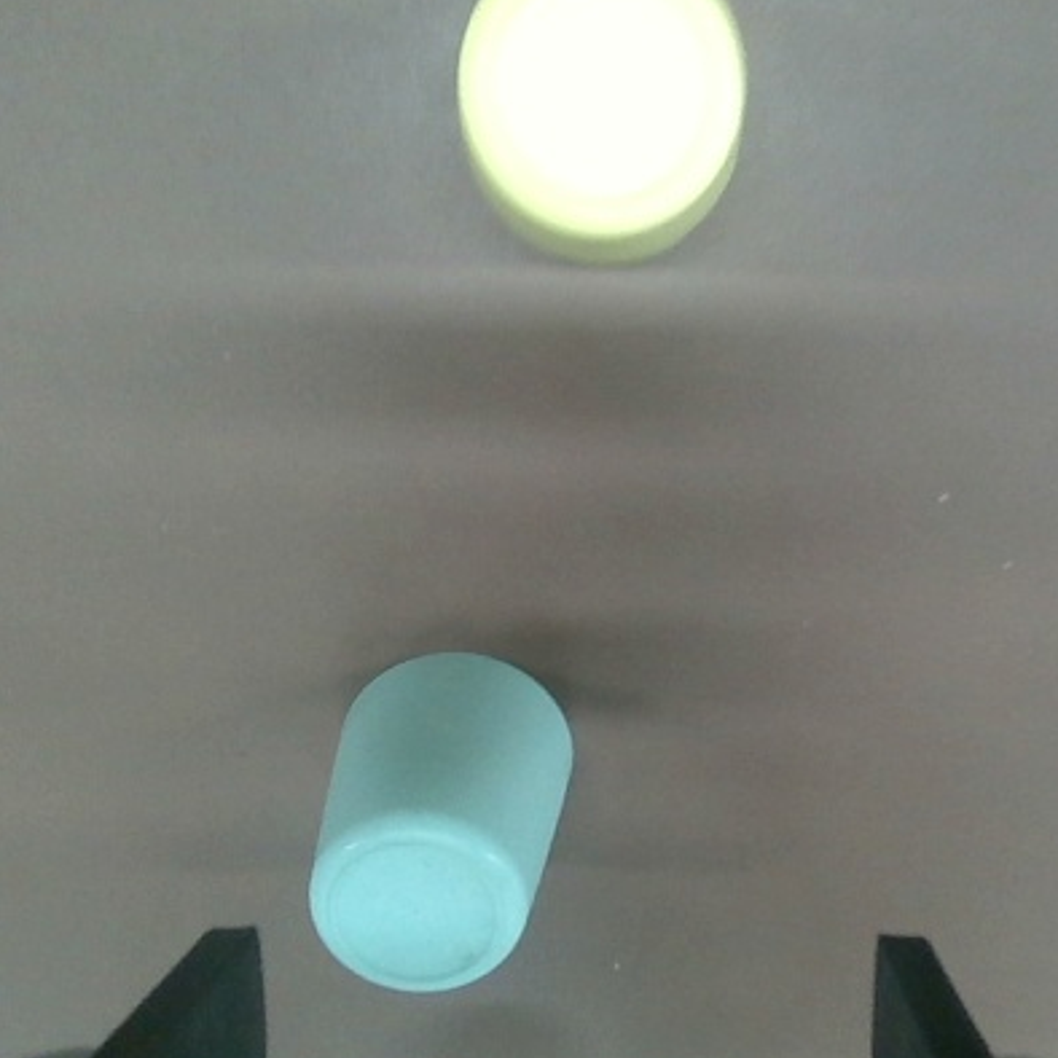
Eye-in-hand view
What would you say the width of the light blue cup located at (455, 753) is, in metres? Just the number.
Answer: 0.062
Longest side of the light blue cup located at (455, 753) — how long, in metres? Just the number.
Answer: 0.100
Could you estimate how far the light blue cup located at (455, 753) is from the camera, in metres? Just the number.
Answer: 0.288
